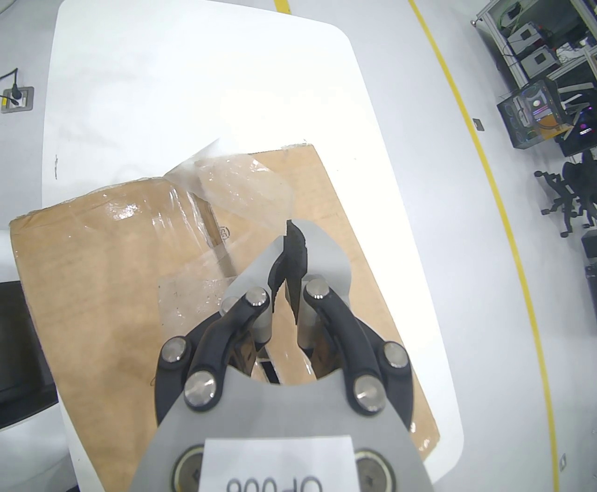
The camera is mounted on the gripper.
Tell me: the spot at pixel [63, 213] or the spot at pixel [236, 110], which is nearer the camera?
The spot at pixel [63, 213]
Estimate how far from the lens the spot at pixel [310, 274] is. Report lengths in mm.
About 89 millimetres
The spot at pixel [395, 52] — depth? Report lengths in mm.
About 1546 millimetres
